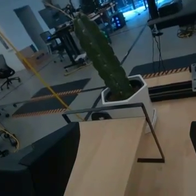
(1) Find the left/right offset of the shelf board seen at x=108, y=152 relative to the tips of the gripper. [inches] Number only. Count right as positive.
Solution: -1.2
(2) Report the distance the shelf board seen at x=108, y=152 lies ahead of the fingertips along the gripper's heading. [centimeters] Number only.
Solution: 15.8
